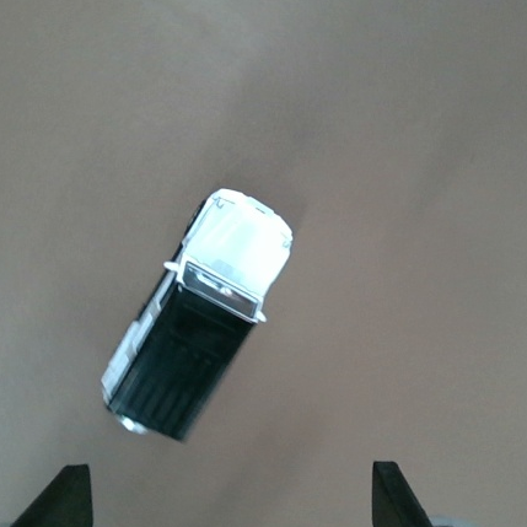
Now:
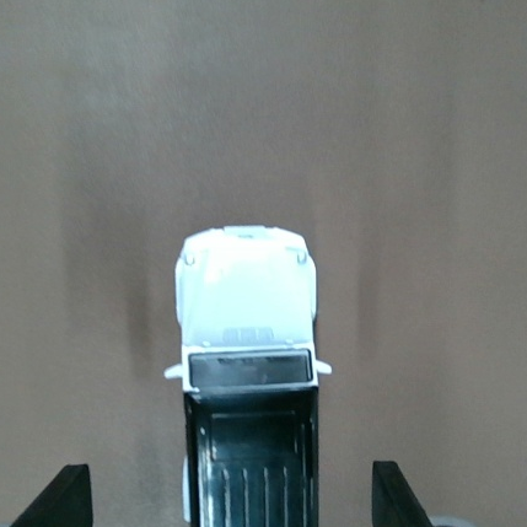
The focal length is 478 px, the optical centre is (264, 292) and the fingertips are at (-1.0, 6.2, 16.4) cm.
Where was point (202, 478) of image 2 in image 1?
[152, 337]
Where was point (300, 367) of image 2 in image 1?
[248, 308]
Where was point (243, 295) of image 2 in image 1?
[240, 245]
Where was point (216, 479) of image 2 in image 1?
[161, 344]
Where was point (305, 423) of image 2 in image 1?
[237, 340]
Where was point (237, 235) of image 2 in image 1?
[256, 206]
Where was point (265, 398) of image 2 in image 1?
[222, 313]
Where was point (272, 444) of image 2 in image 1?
[209, 342]
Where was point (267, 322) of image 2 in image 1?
[243, 269]
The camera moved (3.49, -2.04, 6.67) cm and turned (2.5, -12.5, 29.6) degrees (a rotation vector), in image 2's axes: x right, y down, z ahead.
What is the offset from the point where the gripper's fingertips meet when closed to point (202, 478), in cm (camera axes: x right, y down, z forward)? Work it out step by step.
Match in image 1: (152, 337)
Lens distortion: small
Corrected for the turn = (152, 337) rotated by (-2.5, 12.5, -29.6) degrees = (295, 379)
Disparity in y = 379 - 478 = -99 px
Pixels from centre = 379 - 292 = 87 px
Depth = (focal length · move down - pixels from centre · move ahead) / disparity = (478 · (-2.04) - 87 · 6.67) / (-99) = (-975.12 - 580.29) / (-99) = -1555.41 / (-99) = 15.7 cm
Right of the camera = (x - centre x) · depth / focal length = (202 - 264) · 15.7 / 478 = -2.0 cm
Down from the camera = (y - centre y) · depth / focal length = (478 - 292) · 15.7 / 478 = 6.1 cm
Offset = (right, down, depth) - fingertips = (-2.0, 6.1, 15.7) - (-1.0, 6.2, 16.4) = (-1.0, -0.1, -0.7) cm
Between the fingers? yes
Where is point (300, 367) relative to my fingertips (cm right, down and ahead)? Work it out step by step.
Match in image 1: (248, 308)
Lens distortion: small
Corrected for the turn = (248, 308) rotated by (-2.5, 12.5, -29.6) degrees = (364, 308)
Disparity in x = 364 - 300 = 64 px
Pixels from centre = 364 - 264 = 100 px
Depth = (focal length · move right - pixels from centre · move ahead) / disparity = (478 · 3.49 - 100 · 6.67) / 64 = (1668.22 - 667) / 64 = 1001.22 / 64 = 15.6 cm
Right of the camera = (x - centre x) · depth / focal length = (300 - 264) · 15.6 / 478 = 1.2 cm
Down from the camera = (y - centre y) · depth / focal length = (367 - 292) · 15.6 / 478 = 2.4 cm
Offset = (right, down, depth) - fingertips = (1.2, 2.4, 15.6) - (-1.0, 6.2, 16.4) = (2.2, -3.8, -0.8) cm
Between the fingers? no
